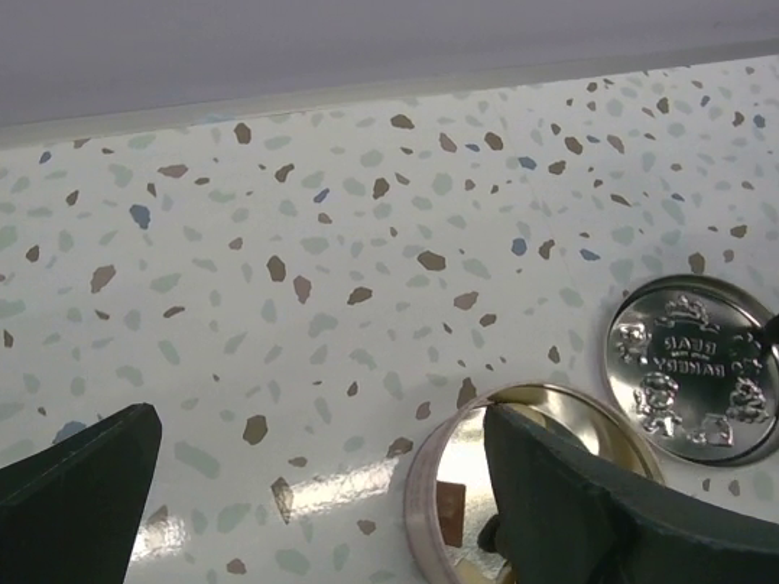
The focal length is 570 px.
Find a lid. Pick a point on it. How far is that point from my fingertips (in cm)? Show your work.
Where the fingertips would meet: pixel (319, 415), depth ≈ 14.8 cm
Lid: pixel (695, 382), depth ≈ 39.6 cm
Ahead = object depth − fingertip depth = 39.6 − 14.8 = 24.8 cm
Right of the fingertips ≈ 25.3 cm
Down from the fingertips ≈ 1.8 cm
Distance = √(ahead² + right² + down²) = √(24.8² + 25.3² + 1.8²) = 35.5 cm
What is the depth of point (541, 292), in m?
0.414
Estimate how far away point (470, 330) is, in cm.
39.5
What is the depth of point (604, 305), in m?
0.417
